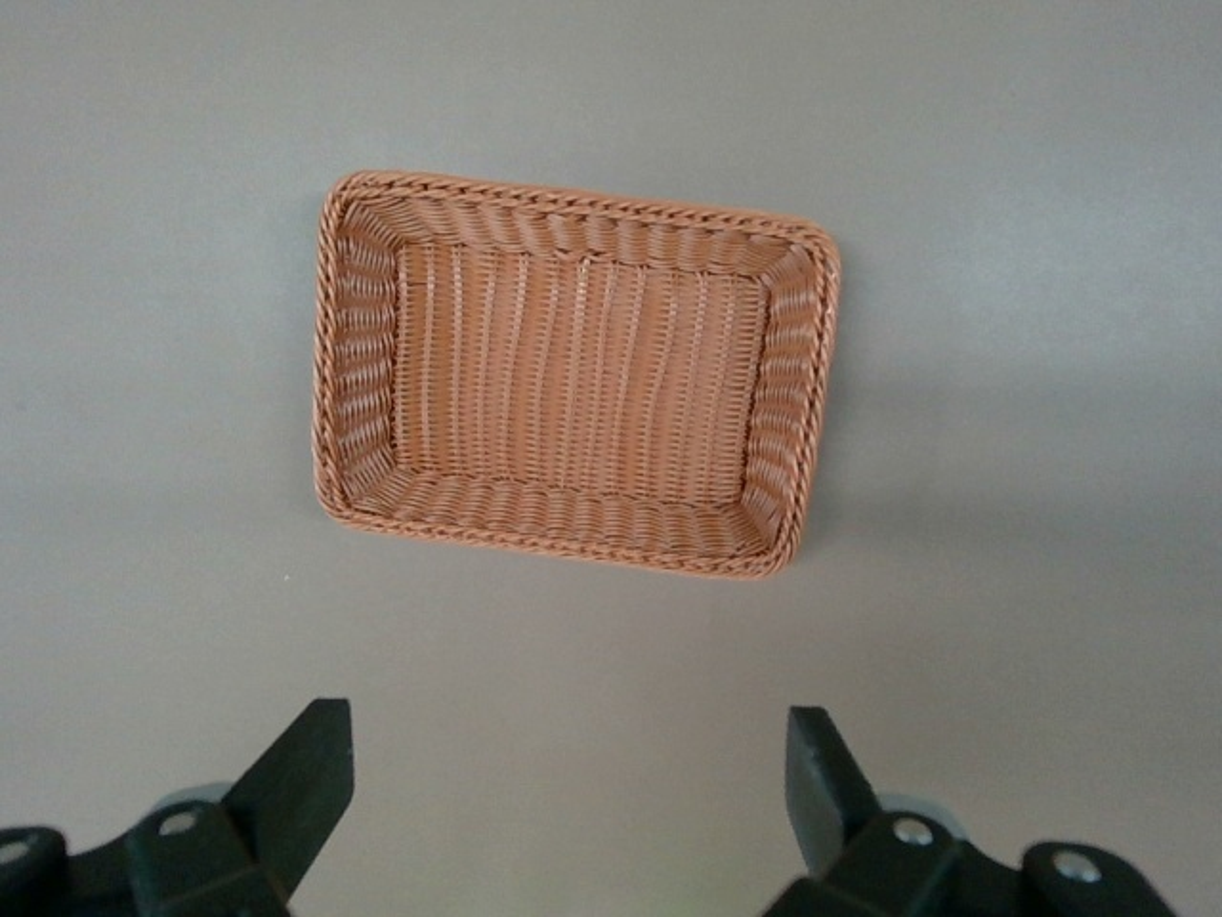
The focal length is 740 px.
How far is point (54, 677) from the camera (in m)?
0.624
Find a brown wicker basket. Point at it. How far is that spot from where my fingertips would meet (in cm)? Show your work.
Where the fingertips would meet: pixel (570, 746), depth: about 16.4 cm
Brown wicker basket: pixel (575, 373), depth: about 55.6 cm
Ahead = object depth - fingertip depth = 55.6 - 16.4 = 39.2 cm
Right of the fingertips: about -2.1 cm
Down from the fingertips: about -13.2 cm
Distance = sqrt(ahead^2 + right^2 + down^2) = sqrt(39.2^2 + (-2.1)^2 + (-13.2)^2) = 41.4 cm
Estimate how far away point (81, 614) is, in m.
0.613
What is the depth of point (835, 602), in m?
0.579
